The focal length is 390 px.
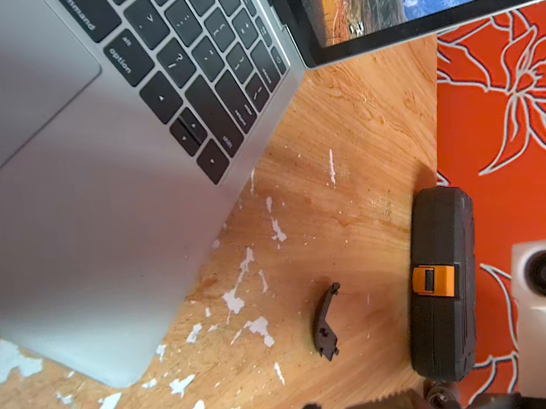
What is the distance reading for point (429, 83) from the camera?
1.996ft

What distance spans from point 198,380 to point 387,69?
0.383 meters

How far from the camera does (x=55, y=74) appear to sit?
0.160 metres

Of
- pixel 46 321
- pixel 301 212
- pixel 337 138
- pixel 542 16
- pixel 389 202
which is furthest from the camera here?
pixel 542 16

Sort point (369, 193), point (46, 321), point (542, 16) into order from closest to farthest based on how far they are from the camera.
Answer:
point (46, 321)
point (369, 193)
point (542, 16)

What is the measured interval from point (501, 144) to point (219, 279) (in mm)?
637

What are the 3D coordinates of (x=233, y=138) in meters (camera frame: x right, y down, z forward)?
(-0.019, -0.035, 0.228)

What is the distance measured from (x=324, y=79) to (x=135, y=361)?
240mm

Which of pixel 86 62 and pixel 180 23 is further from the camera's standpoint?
pixel 180 23

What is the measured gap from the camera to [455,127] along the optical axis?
2.309ft

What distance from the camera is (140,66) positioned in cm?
18.6

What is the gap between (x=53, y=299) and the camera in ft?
0.514

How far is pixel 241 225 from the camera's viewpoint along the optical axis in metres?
0.243

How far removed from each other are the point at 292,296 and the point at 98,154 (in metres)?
0.159

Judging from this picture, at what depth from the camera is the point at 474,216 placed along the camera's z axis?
66.4cm

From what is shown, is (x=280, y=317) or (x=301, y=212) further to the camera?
(x=301, y=212)

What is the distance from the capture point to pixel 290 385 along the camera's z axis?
276 millimetres

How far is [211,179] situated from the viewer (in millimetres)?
215

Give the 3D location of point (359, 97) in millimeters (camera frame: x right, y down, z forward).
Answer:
(90, -103, 386)

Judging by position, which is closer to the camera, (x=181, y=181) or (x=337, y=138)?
(x=181, y=181)

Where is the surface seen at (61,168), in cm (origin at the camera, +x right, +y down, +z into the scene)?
(-7.1, -1.2, 16.1)

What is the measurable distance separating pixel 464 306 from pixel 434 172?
9.47 inches

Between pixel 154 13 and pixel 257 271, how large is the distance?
14.1 cm
